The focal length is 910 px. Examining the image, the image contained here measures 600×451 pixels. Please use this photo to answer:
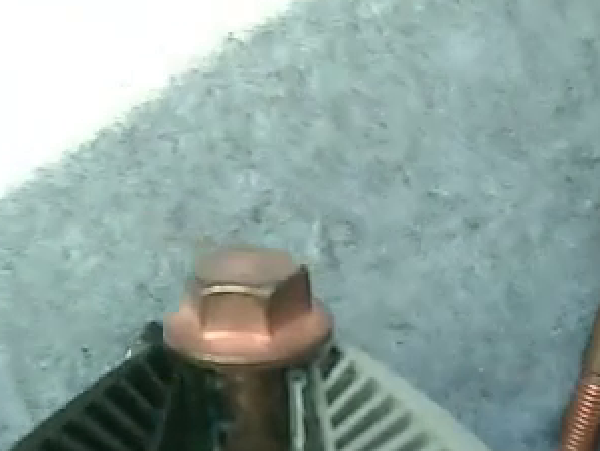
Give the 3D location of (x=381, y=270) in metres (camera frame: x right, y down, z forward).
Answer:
(0.020, 0.011, 0.224)

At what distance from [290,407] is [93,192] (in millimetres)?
119

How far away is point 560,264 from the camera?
22.1 centimetres

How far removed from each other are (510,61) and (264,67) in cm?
5.8

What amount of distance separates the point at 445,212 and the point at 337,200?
26 millimetres

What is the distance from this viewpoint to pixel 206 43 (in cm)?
21.7

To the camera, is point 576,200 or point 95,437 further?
point 576,200

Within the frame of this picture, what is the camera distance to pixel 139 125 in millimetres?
221

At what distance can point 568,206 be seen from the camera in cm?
21.9

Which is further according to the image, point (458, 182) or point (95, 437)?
point (458, 182)

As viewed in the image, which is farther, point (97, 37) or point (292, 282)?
point (97, 37)

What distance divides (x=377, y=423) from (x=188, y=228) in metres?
0.123

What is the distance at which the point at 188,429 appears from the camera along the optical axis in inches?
4.82

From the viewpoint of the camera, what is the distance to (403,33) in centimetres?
21.4

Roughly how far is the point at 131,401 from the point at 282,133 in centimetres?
11.5

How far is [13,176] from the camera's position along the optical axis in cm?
22.4

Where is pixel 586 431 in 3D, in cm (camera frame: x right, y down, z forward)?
(6.8, 4.9, 22.1)

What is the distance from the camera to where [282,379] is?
0.121 metres

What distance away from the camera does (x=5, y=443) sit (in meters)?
0.234

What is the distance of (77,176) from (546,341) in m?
0.122

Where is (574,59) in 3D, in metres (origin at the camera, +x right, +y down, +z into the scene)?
(0.064, -0.039, 0.214)
